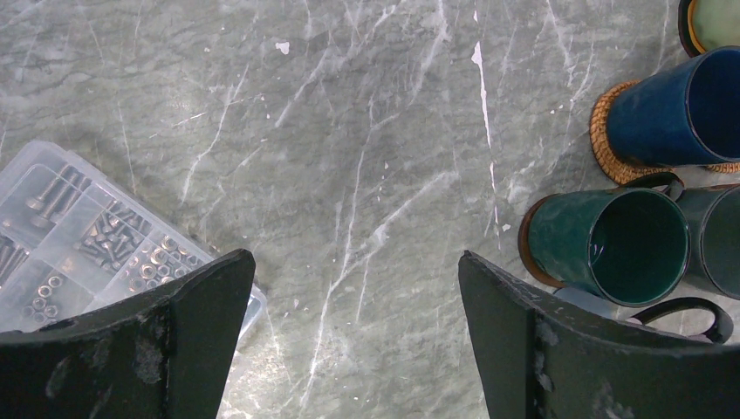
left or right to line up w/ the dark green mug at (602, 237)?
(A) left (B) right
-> B
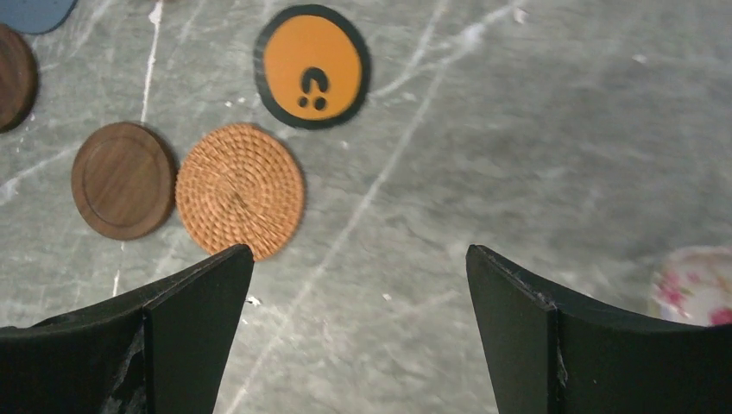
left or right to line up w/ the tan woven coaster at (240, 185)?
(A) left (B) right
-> A
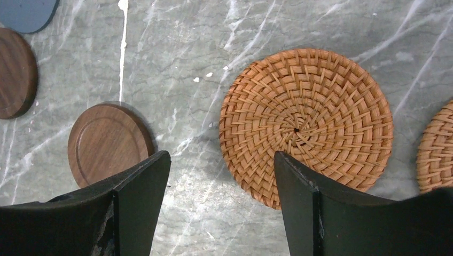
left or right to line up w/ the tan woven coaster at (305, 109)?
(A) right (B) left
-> A
